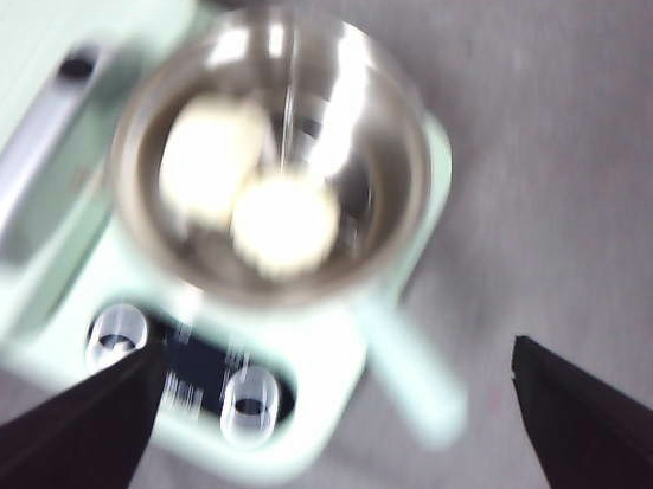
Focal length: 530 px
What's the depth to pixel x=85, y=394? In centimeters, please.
9.7 centimeters
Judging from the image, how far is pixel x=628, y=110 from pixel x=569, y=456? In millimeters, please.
392 millimeters
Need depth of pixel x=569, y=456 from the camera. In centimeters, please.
9.8 centimeters
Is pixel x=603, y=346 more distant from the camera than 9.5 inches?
yep
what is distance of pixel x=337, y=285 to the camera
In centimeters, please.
25.2 centimeters
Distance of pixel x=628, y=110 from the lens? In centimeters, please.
40.9 centimeters
